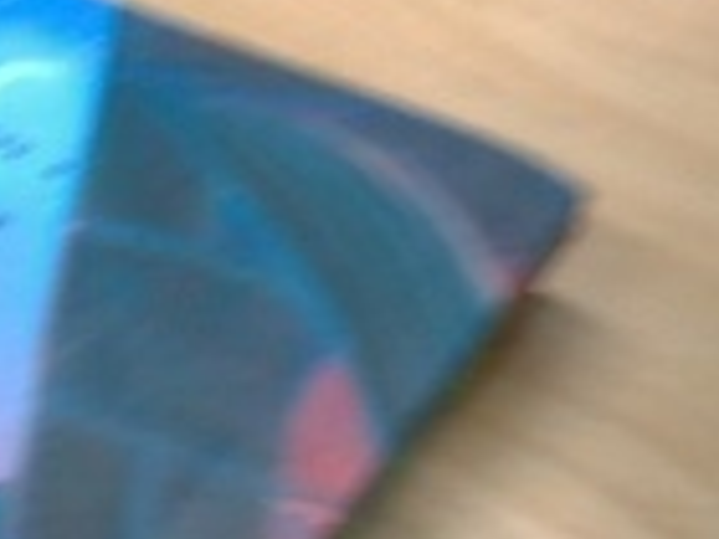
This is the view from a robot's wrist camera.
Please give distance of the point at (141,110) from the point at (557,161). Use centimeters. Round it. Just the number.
9
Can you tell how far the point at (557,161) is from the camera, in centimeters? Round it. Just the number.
26
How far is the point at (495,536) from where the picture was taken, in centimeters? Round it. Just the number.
20
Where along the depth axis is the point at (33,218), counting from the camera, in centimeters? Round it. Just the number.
22
